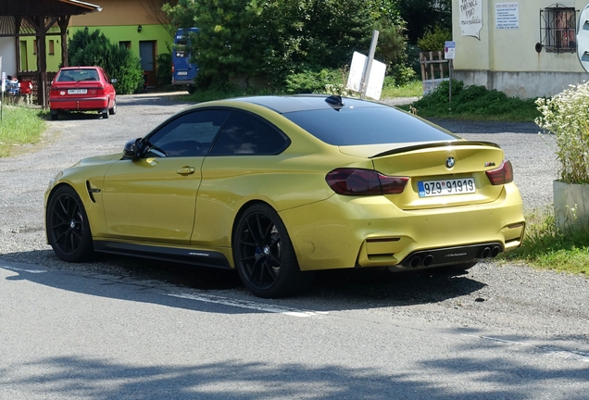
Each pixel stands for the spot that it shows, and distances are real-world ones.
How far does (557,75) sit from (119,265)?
1876cm

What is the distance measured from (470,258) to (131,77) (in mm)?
43758

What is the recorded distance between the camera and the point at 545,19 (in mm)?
26047

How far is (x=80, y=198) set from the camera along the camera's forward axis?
9.16 metres

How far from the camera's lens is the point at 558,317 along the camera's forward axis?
6723 mm

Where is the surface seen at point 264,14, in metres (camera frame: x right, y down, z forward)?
(-1.18, -7.28, 39.56)

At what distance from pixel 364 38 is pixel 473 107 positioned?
527 inches

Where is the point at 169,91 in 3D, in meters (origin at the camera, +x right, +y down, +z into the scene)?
(-6.51, -5.68, 52.69)

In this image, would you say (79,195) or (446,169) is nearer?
(446,169)

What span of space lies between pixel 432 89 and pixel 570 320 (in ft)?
83.9

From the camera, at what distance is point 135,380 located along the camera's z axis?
5398 millimetres

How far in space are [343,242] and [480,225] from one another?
106 centimetres

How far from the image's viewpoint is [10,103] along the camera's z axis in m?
35.7

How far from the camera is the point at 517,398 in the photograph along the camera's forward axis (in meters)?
4.91

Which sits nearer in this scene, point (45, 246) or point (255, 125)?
point (255, 125)

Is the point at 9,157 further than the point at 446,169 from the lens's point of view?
Yes

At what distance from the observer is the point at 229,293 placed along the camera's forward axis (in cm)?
773

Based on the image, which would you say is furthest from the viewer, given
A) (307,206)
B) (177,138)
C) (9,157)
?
(9,157)

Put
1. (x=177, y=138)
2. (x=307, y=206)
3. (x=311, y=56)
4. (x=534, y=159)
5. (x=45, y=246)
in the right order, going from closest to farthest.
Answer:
(x=307, y=206), (x=177, y=138), (x=45, y=246), (x=534, y=159), (x=311, y=56)

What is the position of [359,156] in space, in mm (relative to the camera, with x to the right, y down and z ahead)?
(455, -300, 7031)

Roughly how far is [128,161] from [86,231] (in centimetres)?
82

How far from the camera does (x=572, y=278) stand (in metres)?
7.94

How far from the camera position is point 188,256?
26.4ft
